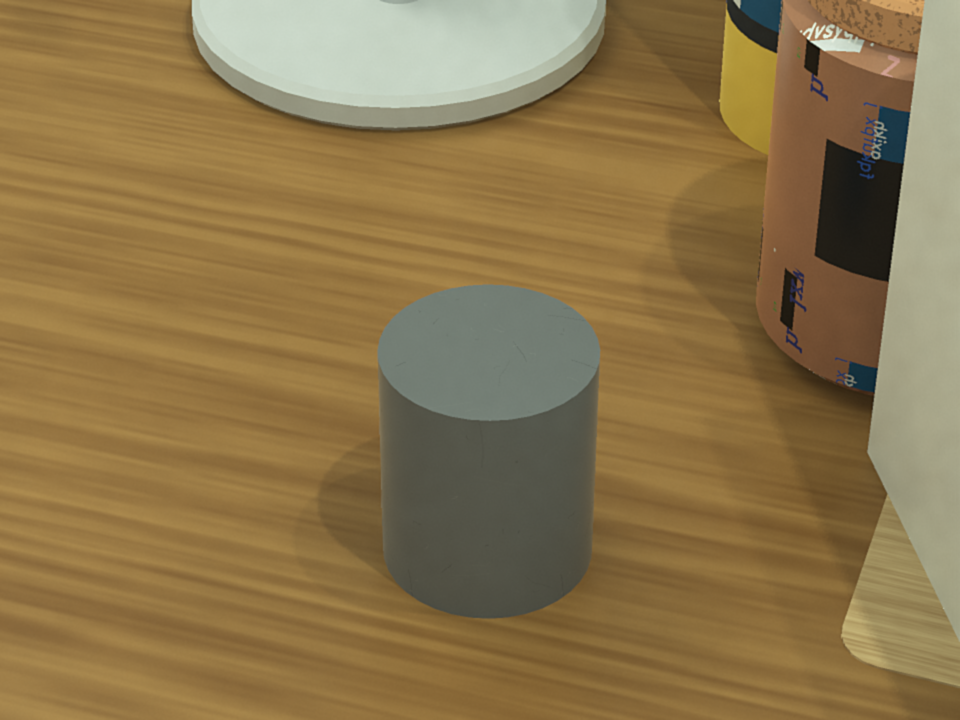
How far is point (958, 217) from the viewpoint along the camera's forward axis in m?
0.636

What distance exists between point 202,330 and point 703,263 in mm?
161

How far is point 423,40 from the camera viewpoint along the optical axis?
89.1 cm

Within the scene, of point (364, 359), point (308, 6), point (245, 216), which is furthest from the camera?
point (308, 6)

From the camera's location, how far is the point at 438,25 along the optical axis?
89.9 centimetres

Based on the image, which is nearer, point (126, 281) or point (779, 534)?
point (779, 534)

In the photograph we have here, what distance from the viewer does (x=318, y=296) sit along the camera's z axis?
2.606 feet

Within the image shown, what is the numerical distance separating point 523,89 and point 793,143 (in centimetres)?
17.3

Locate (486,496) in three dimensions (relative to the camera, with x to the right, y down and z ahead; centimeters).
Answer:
(0.2, 3.5, 65.3)

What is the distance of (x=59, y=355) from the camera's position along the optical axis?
0.770m

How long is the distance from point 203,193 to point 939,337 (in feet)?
0.924

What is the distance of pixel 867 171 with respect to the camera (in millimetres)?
703

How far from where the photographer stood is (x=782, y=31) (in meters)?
0.717

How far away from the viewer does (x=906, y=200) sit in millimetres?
674

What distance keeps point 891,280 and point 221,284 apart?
22.1cm

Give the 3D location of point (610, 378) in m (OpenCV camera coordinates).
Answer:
(0.039, 0.006, 0.762)

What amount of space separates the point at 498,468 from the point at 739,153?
24.8 centimetres

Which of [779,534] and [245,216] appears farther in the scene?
[245,216]

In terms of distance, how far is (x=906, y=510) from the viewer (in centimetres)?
70.4

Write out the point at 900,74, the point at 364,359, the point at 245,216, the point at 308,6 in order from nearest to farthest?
the point at 900,74 < the point at 364,359 < the point at 245,216 < the point at 308,6

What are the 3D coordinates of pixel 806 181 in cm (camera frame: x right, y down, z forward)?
(9.3, -5.1, 72.1)

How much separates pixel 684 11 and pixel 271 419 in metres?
0.275
